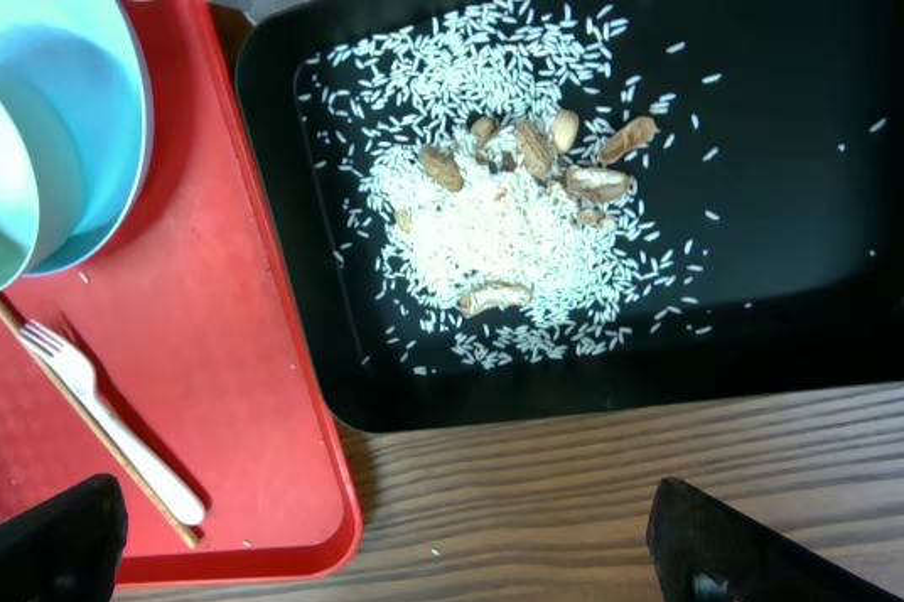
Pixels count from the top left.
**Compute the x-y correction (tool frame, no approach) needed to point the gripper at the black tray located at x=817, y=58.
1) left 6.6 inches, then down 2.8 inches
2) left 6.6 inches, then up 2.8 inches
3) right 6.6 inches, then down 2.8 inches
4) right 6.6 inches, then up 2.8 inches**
4)

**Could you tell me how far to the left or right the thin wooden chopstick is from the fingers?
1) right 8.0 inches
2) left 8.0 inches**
2)

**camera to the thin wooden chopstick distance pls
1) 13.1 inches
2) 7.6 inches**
1)

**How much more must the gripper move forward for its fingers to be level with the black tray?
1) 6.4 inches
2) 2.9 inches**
1)

